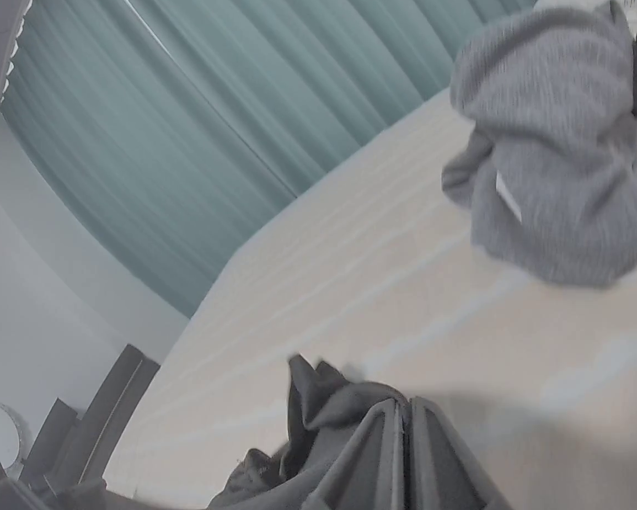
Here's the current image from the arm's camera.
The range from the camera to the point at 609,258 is 0.080 m.
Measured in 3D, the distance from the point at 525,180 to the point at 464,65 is 0.115 m.
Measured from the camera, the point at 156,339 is 2.208 m away.
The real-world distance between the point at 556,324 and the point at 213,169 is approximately 1.706 m.
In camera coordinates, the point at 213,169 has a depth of 1.576 m.
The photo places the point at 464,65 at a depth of 0.168 m.
